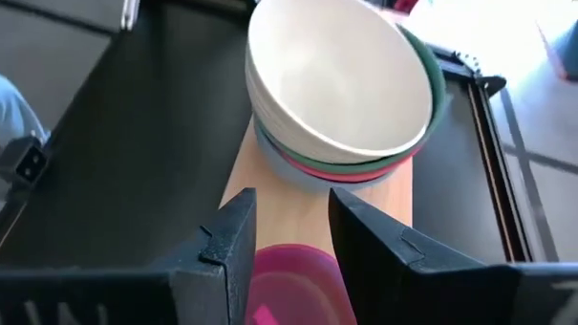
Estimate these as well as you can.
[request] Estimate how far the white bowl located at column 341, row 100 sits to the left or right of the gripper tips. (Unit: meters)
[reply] right 0.057 m
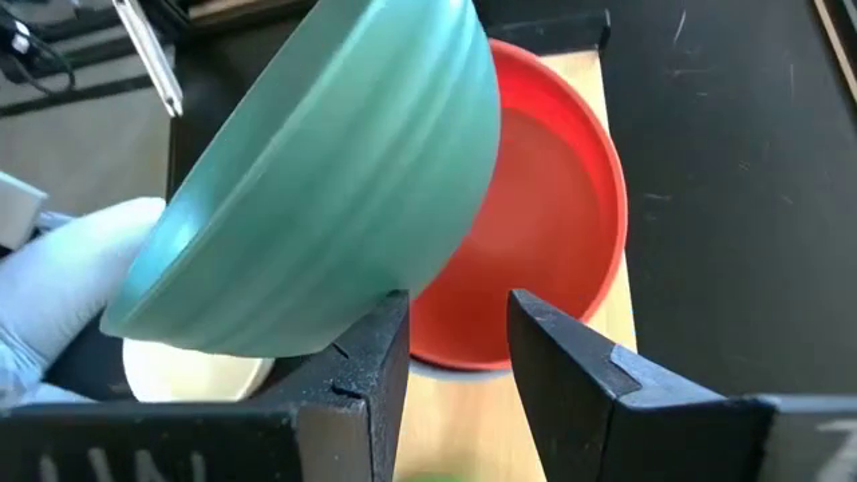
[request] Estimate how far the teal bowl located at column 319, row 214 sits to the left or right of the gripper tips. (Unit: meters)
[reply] left 0.033 m
